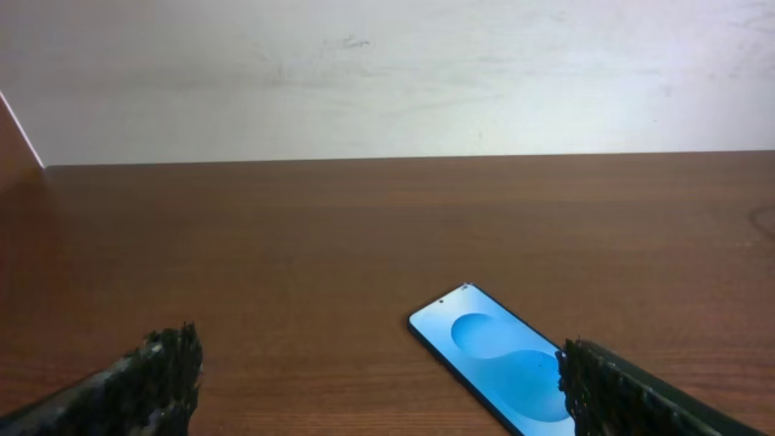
Looking down the gripper's axis, the fingertips are behind the phone at pixel [486, 344] by 15.7 cm.
Measured sideways from the fingers, the position of the phone at pixel [486, 344] is 7.5 cm right.
